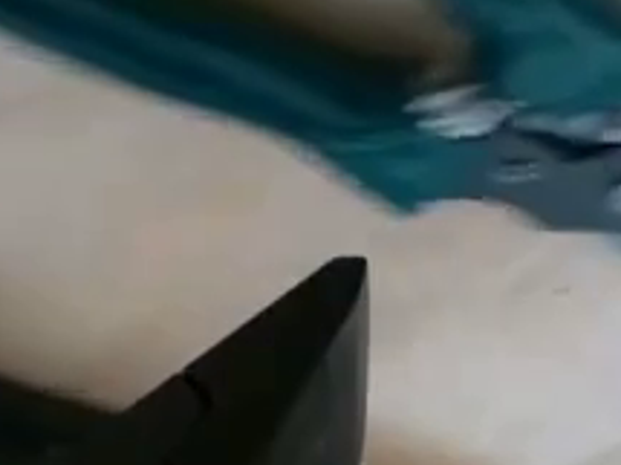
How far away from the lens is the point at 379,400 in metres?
0.201

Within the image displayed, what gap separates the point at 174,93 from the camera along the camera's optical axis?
0.418 ft

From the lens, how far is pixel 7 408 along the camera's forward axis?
7.53 inches

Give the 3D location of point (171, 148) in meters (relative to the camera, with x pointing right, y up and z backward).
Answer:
(-0.020, 0.013, -0.143)

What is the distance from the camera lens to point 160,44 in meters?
0.121

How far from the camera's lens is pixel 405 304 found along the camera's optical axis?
17.7 cm

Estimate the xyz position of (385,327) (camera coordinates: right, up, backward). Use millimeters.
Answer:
(15, -18, -182)

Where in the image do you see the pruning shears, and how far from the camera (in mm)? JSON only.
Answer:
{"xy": [171, 33], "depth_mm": 121}

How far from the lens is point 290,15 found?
123mm

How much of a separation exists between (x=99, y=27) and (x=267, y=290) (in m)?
0.068

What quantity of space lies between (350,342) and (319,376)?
11 millimetres

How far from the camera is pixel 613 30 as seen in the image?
12.5 centimetres

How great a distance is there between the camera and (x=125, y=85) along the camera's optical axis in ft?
0.428

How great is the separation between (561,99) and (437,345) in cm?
7.2
